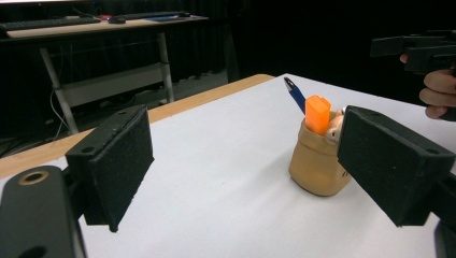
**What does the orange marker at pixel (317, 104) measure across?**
around 22 millimeters

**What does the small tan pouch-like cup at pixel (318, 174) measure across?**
around 70 millimeters

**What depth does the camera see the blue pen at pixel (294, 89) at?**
around 274 millimeters

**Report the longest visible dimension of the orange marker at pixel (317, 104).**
around 39 millimeters

